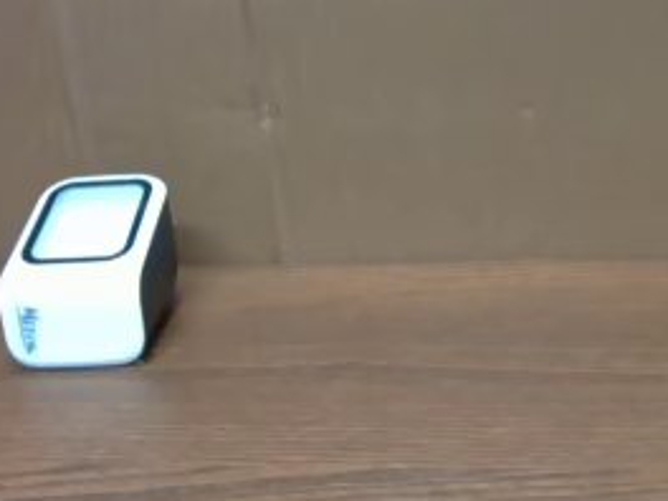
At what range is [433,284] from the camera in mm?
601

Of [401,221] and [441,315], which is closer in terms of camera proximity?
[441,315]

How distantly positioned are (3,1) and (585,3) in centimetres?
41.7

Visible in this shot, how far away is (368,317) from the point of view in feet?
1.833

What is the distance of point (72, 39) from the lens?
631mm

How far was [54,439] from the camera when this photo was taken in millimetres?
464

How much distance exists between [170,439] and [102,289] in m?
0.113

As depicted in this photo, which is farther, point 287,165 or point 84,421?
point 287,165

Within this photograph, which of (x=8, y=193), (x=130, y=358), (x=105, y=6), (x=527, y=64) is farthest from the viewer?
(x=8, y=193)

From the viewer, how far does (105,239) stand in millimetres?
545

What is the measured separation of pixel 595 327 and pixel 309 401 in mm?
191

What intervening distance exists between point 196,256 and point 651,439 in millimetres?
400

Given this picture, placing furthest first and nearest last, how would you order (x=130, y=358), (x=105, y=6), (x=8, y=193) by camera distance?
1. (x=8, y=193)
2. (x=105, y=6)
3. (x=130, y=358)

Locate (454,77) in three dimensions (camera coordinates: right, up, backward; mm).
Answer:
(87, 123, -584)

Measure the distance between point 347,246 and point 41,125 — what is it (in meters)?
0.254

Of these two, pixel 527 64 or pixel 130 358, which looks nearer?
pixel 130 358

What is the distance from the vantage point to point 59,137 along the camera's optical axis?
66.5 centimetres

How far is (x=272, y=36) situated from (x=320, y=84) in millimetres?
47

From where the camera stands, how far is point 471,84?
58.2cm

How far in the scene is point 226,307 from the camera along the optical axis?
59.8 cm

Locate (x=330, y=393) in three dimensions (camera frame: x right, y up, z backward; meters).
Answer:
(-0.001, -0.083, -0.477)

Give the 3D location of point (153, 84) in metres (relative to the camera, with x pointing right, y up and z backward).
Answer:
(-0.132, 0.122, -0.632)

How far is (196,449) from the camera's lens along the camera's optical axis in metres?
0.440
